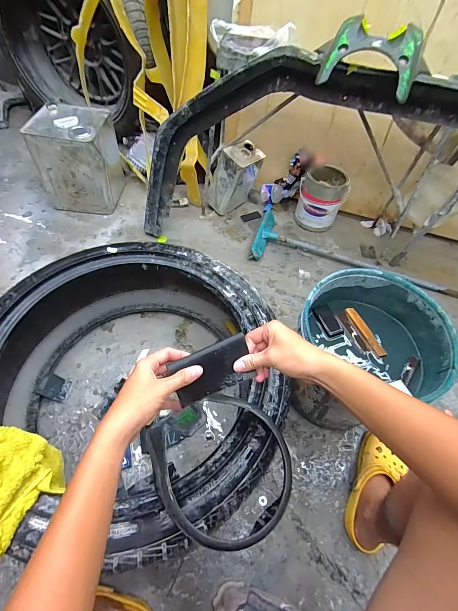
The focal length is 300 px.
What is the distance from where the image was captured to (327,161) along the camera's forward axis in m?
1.219

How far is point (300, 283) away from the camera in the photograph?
1.093 metres

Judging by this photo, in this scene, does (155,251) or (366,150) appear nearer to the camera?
(155,251)

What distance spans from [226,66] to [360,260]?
2.522 feet

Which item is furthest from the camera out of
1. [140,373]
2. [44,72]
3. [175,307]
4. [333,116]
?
[44,72]

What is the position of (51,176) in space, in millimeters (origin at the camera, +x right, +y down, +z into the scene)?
(-645, -470, 1102)

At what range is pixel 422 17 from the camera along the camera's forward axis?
875mm

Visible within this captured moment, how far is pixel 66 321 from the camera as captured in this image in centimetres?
89.5

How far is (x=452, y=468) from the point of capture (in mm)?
293

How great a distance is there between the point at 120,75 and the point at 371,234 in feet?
4.434

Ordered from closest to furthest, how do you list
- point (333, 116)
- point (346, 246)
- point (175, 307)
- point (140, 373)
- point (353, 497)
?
1. point (140, 373)
2. point (353, 497)
3. point (175, 307)
4. point (333, 116)
5. point (346, 246)

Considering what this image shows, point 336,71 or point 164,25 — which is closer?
point 336,71

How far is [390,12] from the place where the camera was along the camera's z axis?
2.913ft

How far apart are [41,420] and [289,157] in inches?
47.96

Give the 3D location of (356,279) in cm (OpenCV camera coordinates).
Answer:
(30.0, -6.1, 71.2)

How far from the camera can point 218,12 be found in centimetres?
114.3

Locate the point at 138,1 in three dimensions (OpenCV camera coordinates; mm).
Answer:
(-334, -1117, 1115)

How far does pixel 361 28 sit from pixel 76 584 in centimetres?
104.0

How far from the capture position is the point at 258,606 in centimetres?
43.9

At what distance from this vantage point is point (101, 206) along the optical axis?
1.200 m

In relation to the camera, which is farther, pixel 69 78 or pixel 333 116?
pixel 69 78

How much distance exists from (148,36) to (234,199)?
2.277ft

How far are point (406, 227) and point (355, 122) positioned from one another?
42.7 cm
